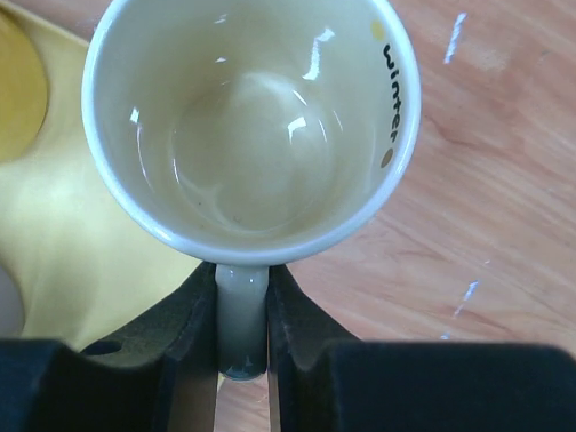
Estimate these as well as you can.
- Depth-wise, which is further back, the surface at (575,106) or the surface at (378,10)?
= surface at (575,106)
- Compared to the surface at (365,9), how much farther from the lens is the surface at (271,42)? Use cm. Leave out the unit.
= 2.7
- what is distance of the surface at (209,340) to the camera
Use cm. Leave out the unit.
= 9.9
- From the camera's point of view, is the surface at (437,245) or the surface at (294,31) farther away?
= surface at (437,245)
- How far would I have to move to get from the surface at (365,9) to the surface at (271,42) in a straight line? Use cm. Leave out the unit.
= 3.5
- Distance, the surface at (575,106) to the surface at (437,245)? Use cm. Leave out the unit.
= 10.7
